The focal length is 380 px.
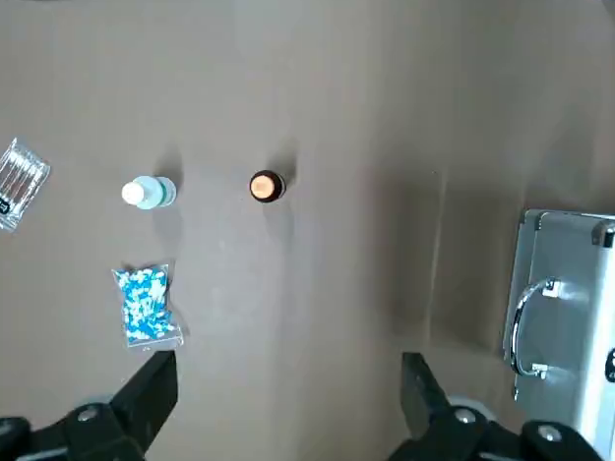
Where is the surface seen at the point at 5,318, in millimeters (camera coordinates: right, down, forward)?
(-496, 146, 625)

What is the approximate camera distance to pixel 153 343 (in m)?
0.622

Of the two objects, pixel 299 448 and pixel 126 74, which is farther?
pixel 299 448

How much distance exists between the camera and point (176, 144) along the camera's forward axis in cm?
58.7

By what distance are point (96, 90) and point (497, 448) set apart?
0.666 meters

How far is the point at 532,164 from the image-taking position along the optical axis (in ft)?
1.890

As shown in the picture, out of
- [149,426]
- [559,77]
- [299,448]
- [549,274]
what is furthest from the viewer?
[299,448]

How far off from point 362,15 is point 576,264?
1.436 ft

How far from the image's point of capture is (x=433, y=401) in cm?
10.5

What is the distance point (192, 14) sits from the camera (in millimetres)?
564

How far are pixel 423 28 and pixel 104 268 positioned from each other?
0.615 meters

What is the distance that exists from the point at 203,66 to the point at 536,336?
0.576m

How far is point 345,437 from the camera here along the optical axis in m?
0.635

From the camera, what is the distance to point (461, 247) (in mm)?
594

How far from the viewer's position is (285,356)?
0.622 metres

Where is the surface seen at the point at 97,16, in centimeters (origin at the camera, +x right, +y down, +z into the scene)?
(-31.1, -31.8, 56.8)

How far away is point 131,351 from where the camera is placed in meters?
0.627

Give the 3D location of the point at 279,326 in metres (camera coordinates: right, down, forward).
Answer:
(-0.044, 0.156, 0.617)

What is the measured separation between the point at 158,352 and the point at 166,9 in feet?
1.924

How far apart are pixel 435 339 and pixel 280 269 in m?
0.274

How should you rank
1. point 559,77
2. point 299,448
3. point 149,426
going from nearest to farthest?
point 149,426, point 559,77, point 299,448

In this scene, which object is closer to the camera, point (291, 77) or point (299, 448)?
point (291, 77)
